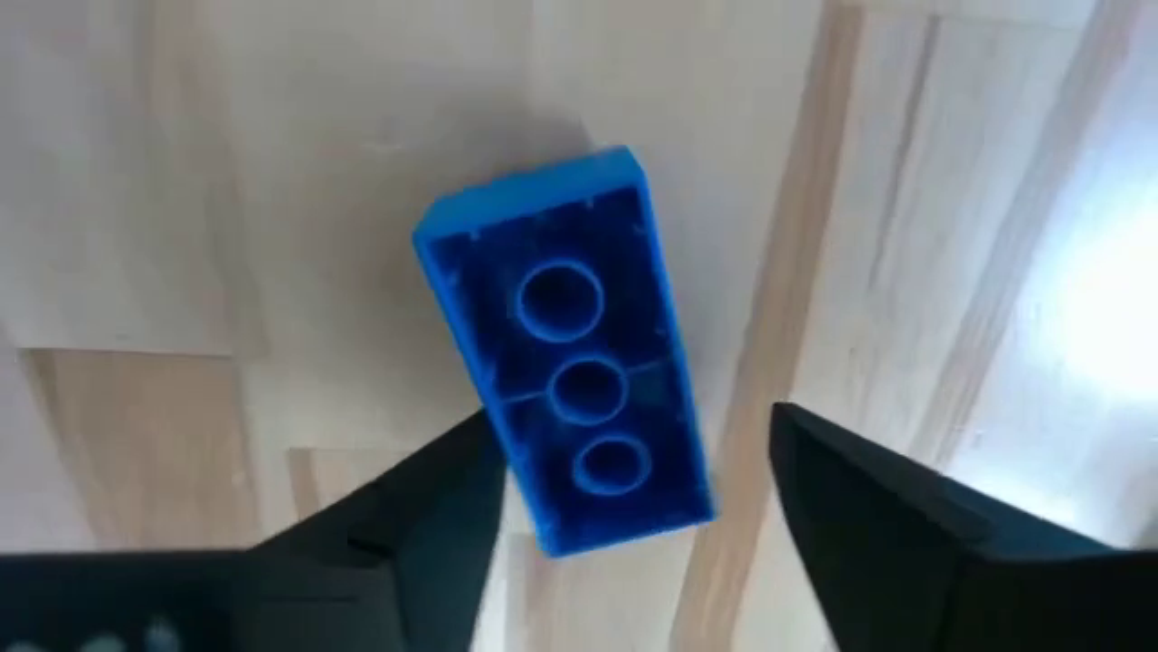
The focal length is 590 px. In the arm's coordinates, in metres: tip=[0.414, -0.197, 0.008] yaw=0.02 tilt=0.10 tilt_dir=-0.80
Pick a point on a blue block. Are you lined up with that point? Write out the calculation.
Blue block: pixel (588, 372)
Spot straight below the gripper: (646, 427)
Error right in the picture ≈ -0.012 m
Error up in the picture ≈ 0.016 m
Picture right, in the arm's axes = (cos(yaw), sin(yaw)) = (cos(0.02), sin(0.02)) = (1.000, 0.020)
Picture up, in the arm's axes = (-sin(yaw), cos(yaw)) = (-0.020, 1.000)
Move = error right × picture right + error up × picture up = -0.012 × (1.000, 0.020) + 0.016 × (-0.020, 1.000) = (-0.012, 0.016) m
New position = tip + move = (0.414, -0.197) + (-0.012, 0.016) = (0.402, -0.181) m
Length of the move = √((-0.012)² + 0.016²) = 0.02000 m
Lined up (within 0.02 m)? 0.02000 ≥ 0.02, so no
